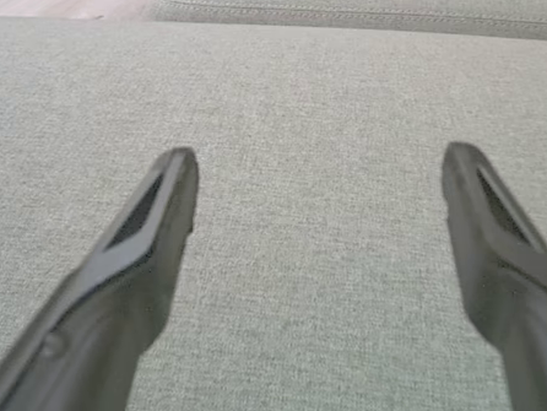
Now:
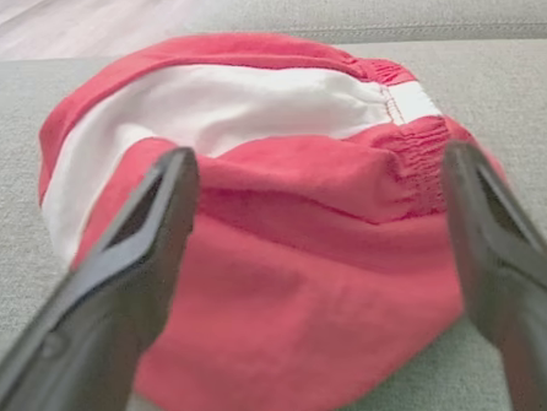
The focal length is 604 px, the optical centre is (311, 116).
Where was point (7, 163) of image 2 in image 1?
out of view
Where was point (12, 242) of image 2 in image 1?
out of view
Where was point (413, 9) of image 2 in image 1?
out of view
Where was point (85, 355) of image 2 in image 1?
on the gripper
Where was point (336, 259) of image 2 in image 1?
moved
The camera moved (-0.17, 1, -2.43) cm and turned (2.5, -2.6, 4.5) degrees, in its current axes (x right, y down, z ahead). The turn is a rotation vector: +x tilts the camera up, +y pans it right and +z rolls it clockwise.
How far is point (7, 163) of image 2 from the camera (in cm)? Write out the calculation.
Same point in image 1: out of view, so can't triangulate
Depth ≈ 34.1 cm
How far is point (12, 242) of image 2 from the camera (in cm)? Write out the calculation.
Same point in image 1: out of view, so can't triangulate
Depth ≈ 28.0 cm
